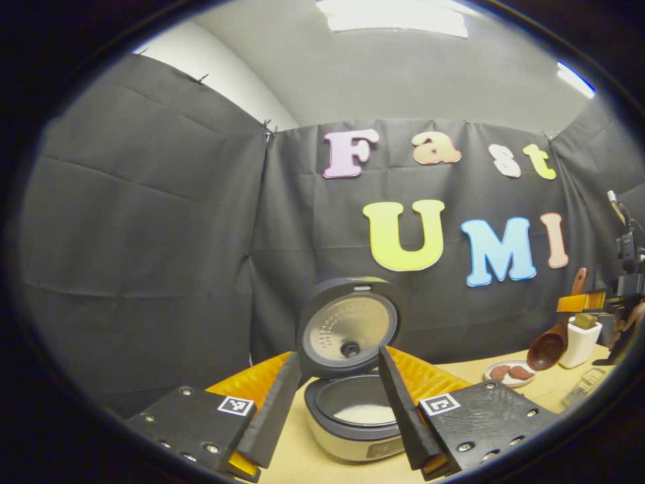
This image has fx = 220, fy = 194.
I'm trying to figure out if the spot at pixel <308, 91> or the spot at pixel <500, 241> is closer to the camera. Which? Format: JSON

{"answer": "spot at pixel <500, 241>"}

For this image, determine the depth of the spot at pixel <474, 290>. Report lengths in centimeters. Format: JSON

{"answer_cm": 71.4}

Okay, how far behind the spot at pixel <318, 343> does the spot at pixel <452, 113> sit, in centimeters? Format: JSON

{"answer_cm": 164.2}

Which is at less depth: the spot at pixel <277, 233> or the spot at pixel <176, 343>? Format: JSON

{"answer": "spot at pixel <176, 343>"}

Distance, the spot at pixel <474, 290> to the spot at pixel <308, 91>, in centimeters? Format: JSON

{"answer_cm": 324.2}

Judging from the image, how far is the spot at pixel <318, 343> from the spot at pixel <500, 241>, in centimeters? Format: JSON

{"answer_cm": 89.6}

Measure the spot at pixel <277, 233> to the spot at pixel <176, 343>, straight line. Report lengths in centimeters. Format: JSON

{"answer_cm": 71.4}

